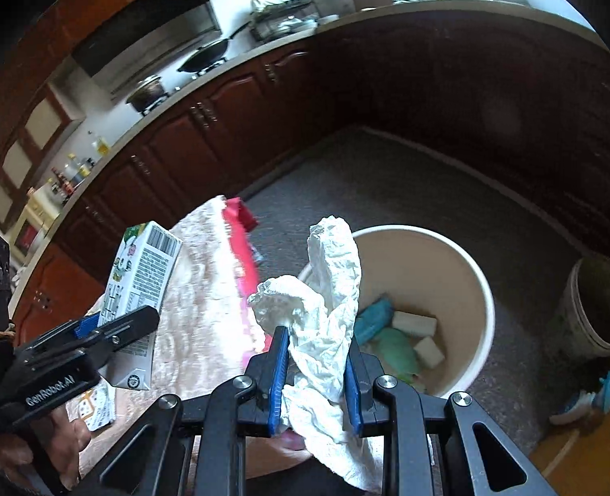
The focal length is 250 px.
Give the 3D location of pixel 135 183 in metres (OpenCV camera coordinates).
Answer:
(-0.942, -0.385, 1.124)

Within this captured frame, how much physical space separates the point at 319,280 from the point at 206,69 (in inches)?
66.51

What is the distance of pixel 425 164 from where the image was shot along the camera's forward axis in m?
1.116

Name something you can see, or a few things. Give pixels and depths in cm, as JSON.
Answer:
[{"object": "crumpled tissue", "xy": [323, 308], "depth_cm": 11.5}]

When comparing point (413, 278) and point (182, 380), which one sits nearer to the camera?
point (182, 380)

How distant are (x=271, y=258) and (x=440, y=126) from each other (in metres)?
1.002

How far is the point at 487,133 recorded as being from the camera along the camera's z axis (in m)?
0.708

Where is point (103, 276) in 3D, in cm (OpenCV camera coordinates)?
(-136.0, 14.8, 126.0)

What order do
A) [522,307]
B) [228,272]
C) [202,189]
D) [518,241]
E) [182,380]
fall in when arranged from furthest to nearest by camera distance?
[202,189] → [518,241] → [522,307] → [228,272] → [182,380]

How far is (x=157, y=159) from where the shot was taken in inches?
44.37

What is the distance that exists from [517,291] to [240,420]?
0.880m

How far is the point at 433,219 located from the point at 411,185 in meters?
0.239

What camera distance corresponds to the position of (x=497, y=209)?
78.3 centimetres

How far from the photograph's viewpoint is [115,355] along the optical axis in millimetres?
116

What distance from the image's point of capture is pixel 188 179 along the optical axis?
1283 mm

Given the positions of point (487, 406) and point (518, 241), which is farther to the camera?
point (518, 241)

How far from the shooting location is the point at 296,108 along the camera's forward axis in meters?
1.340

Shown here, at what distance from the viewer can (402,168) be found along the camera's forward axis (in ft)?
3.808
